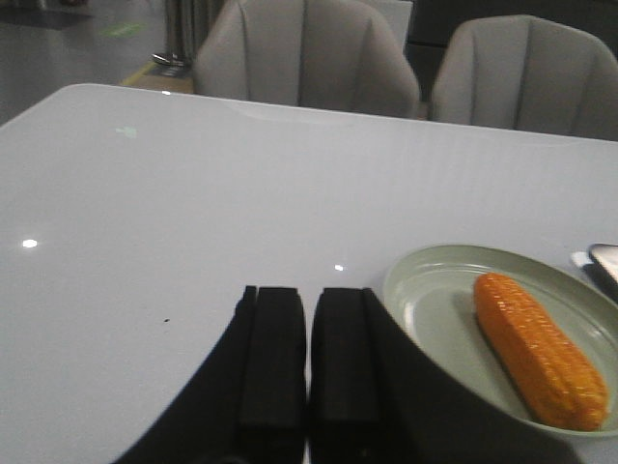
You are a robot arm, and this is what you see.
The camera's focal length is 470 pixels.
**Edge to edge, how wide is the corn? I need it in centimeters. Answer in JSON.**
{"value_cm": 4.5}

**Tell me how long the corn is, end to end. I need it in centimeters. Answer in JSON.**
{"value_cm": 12.8}

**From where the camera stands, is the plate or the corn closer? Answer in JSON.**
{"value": "corn"}

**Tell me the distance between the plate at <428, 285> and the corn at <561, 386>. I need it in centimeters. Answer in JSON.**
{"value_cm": 14.1}

